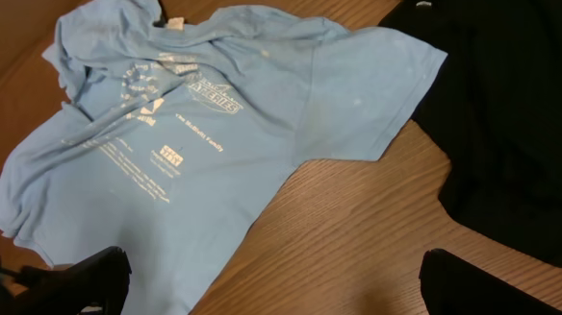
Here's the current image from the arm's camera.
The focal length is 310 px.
> To get my fingers lined up with the light blue T-shirt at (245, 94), which way and how far do I move sideways?
Left: 45 mm
> Work out how far the light blue T-shirt is from the camera's viewpoint.
464 mm
